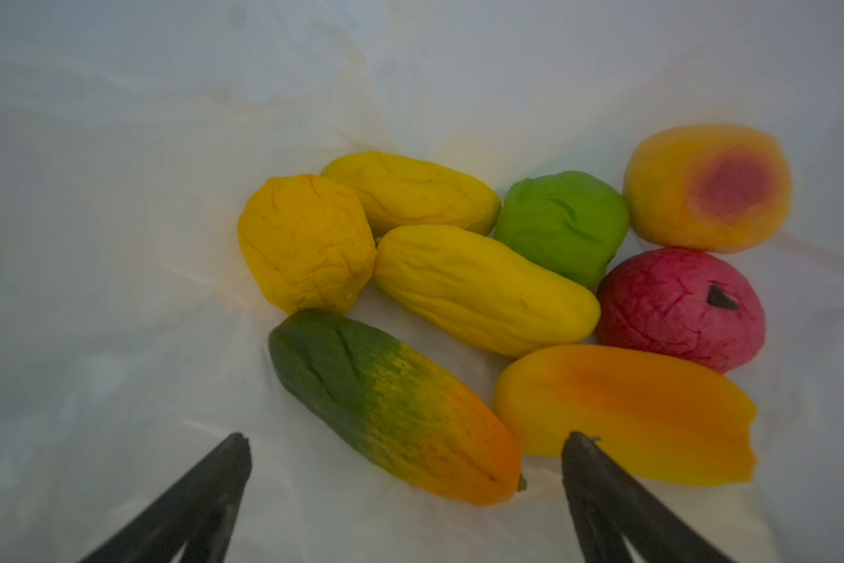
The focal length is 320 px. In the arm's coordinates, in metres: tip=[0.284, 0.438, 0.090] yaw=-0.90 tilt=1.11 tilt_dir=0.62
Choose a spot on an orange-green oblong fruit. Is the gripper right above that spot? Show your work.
Orange-green oblong fruit: pixel (668, 414)
Going straight down, the gripper lands at: (390, 470)
Offset right in the picture ≈ 0.121 m
Offset up in the picture ≈ 0.019 m
Picture right, in the arm's axes = (cos(yaw), sin(yaw)) = (cos(-0.90), sin(-0.90)) = (0.622, -0.783)
Picture up, in the arm's axes = (-sin(yaw), cos(yaw)) = (0.783, 0.622)
Move = offset right × picture right + offset up × picture up = 0.121 × (0.622, -0.783) + 0.019 × (0.783, 0.622) = (0.090, -0.083) m
Target = tip + move = (0.284, 0.438) + (0.090, -0.083) = (0.374, 0.355) m
Length of the move = √(0.090² + (-0.083)²) = 0.122 m
Lined up (within 0.02 m)? 0.122 ≥ 0.02, so no
